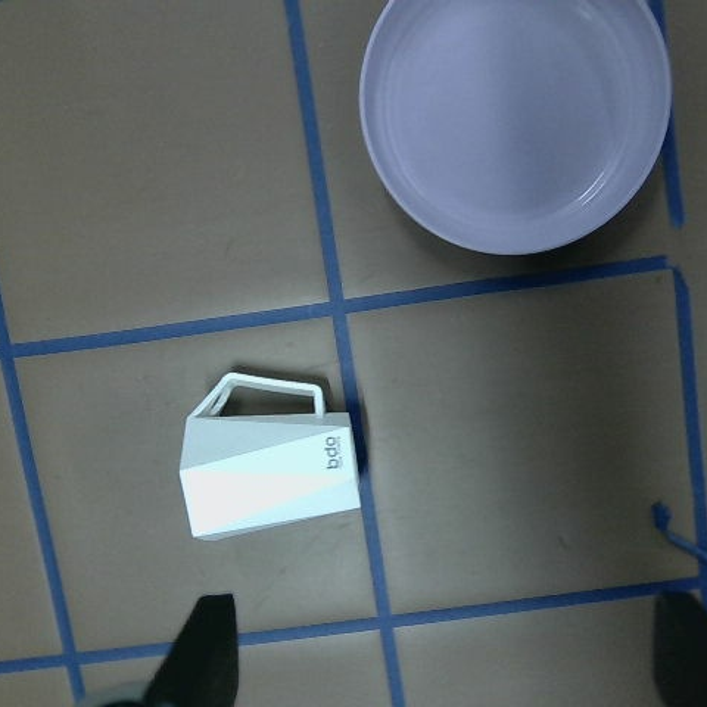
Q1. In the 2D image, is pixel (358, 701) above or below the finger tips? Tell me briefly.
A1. In the 2D image, pixel (358, 701) is below the finger tips.

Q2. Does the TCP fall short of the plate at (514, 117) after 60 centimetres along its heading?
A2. no

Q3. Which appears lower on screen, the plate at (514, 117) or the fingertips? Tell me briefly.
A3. In the picture, the fingertips appear lower than the plate at (514, 117).

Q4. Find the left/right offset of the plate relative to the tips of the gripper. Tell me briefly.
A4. Estimate: 6.7 centimetres right.

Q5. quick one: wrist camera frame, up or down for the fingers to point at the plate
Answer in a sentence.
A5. It's up.

